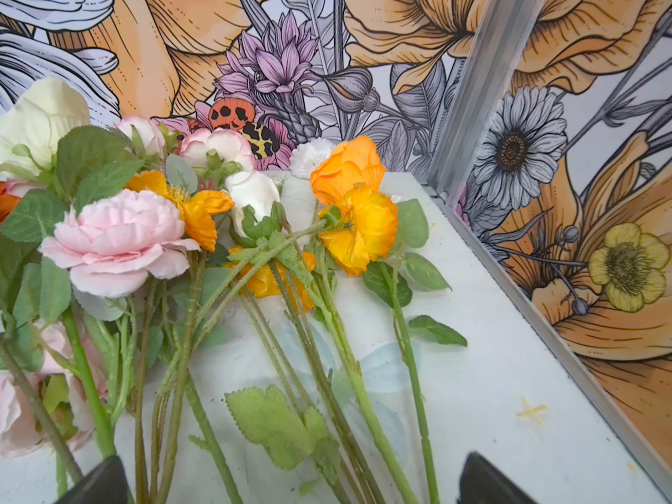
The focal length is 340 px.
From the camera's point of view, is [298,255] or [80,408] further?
[298,255]

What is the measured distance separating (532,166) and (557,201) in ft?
0.157

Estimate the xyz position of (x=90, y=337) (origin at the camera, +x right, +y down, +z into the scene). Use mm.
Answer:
(-133, 43, 163)

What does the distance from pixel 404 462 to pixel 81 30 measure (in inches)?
17.64

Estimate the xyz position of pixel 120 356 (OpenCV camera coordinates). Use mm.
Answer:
(-116, 53, 164)

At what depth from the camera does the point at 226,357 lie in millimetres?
218

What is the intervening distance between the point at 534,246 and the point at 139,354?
15.22 inches

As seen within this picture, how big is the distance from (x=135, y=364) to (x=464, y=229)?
1.383 feet

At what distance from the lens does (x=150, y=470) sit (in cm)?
15.7

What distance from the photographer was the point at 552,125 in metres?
0.373

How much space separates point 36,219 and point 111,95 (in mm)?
237

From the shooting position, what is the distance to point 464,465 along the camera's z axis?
9.0 cm

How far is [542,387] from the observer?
0.805 ft

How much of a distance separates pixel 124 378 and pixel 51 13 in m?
0.354

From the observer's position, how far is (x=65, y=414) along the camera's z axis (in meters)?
0.148

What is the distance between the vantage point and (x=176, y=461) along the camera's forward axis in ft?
0.540

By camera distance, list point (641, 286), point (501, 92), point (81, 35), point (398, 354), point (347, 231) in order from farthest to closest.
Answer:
1. point (501, 92)
2. point (81, 35)
3. point (641, 286)
4. point (347, 231)
5. point (398, 354)

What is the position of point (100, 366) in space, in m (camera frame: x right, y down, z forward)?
(-0.127, 0.057, 0.161)

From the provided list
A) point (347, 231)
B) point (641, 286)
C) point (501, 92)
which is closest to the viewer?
point (347, 231)

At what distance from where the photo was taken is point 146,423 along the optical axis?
176 mm

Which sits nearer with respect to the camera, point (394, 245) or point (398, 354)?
point (398, 354)

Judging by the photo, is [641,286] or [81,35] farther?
[81,35]

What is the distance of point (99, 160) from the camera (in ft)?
0.657
